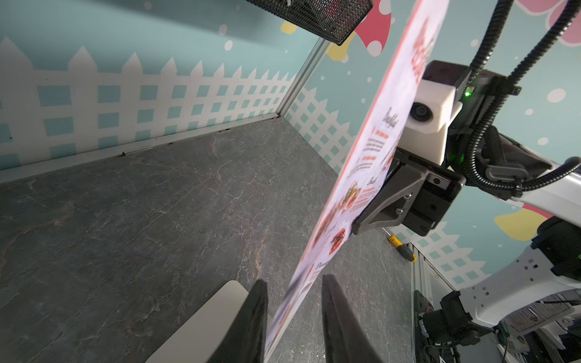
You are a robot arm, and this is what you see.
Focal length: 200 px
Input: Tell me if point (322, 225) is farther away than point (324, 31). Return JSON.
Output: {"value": false}
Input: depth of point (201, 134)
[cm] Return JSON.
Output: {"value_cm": 53.5}
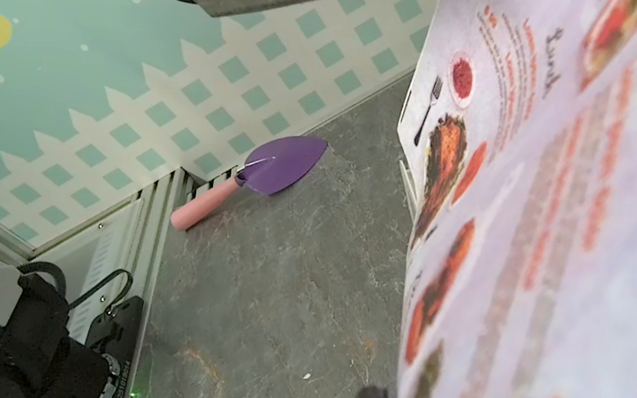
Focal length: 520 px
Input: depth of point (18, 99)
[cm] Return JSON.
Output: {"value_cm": 72.0}
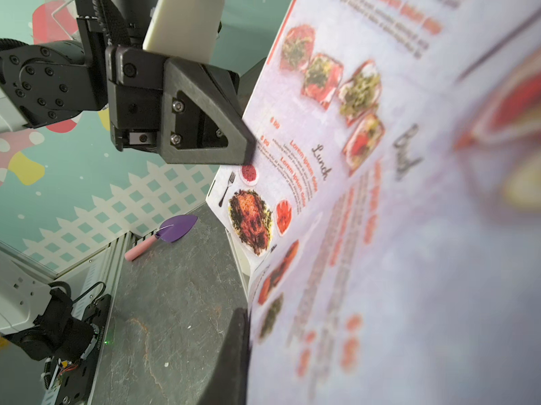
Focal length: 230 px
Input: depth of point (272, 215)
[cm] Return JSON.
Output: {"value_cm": 13.9}
